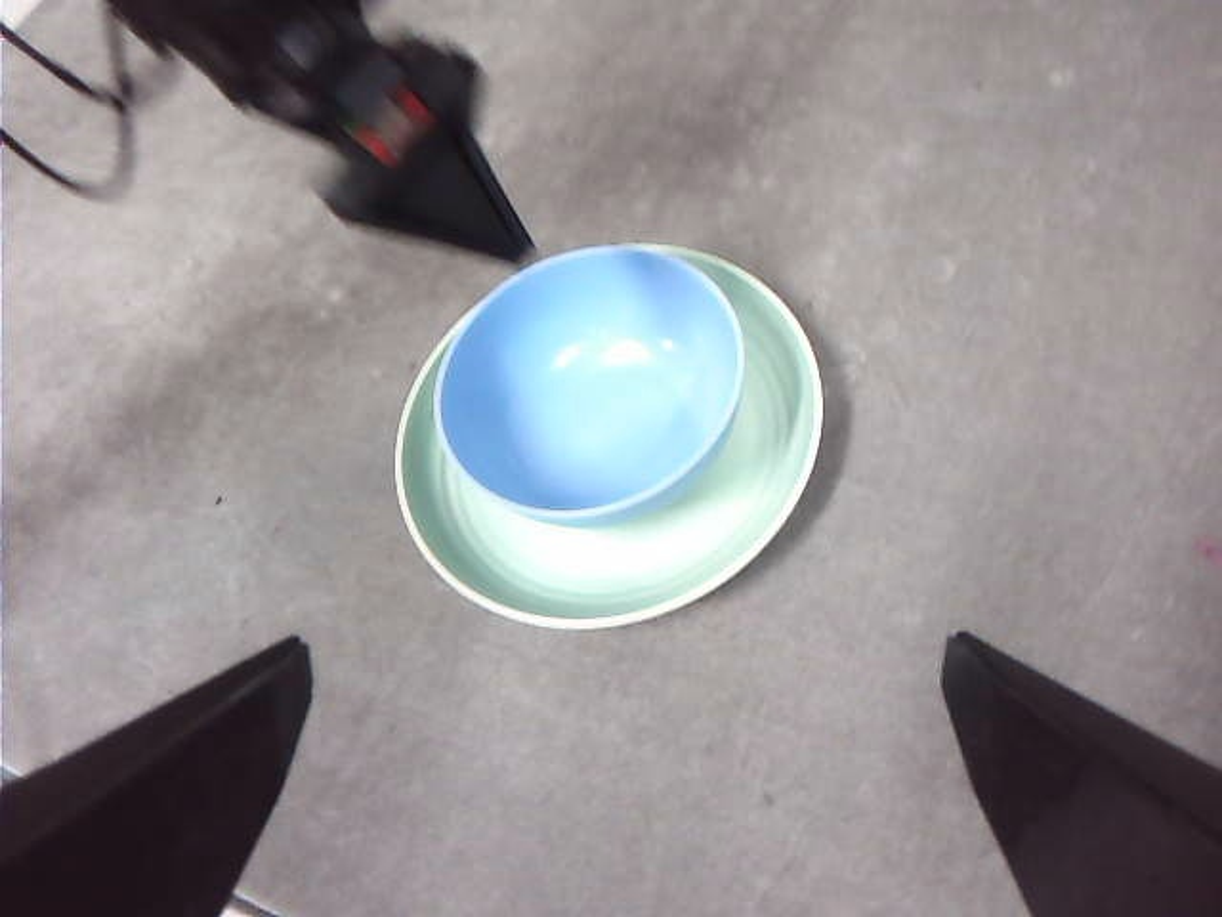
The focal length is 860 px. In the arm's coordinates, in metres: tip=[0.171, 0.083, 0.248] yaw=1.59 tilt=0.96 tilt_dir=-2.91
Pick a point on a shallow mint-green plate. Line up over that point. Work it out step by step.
Shallow mint-green plate: pixel (545, 574)
Going straight down, the gripper lands at: (805, 867)
Error right in the picture ≈ -0.103 m
Error up in the picture ≈ 0.121 m
Picture right, in the arm's axes = (cos(yaw), sin(yaw)) = (cos(1.59), sin(1.59)) = (-0.019, 1.000)
Picture up, in the arm's axes = (-sin(yaw), cos(yaw)) = (-1.000, -0.019)
Move = error right × picture right + error up × picture up = -0.103 × (-0.019, 1.000) + 0.121 × (-1.000, -0.019) = (-0.119, -0.105) m
New position = tip + move = (0.171, 0.083) + (-0.119, -0.105) = (0.052, -0.022) m
Length of the move = √((-0.119)² + (-0.105)²) = 0.159 m
Lined up before the move (within 0.02 m)? 0.159 ≥ 0.02, so no
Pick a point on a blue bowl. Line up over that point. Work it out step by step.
Blue bowl: pixel (592, 377)
Going straight down, the gripper lands at: (805, 867)
Error right in the picture ≈ -0.082 m
Error up in the picture ≈ 0.224 m
Picture right, in the arm's axes = (cos(yaw), sin(yaw)) = (cos(1.59), sin(1.59)) = (-0.019, 1.000)
Picture up, in the arm's axes = (-sin(yaw), cos(yaw)) = (-1.000, -0.019)
Move = error right × picture right + error up × picture up = -0.082 × (-0.019, 1.000) + 0.224 × (-1.000, -0.019) = (-0.222, -0.086) m
New position = tip + move = (0.171, 0.083) + (-0.222, -0.086) = (-0.051, -0.003) m
Length of the move = √((-0.222)² + (-0.086)²) = 0.238 m
Lined up before the move (within 0.02 m)? 0.238 ≥ 0.02, so no
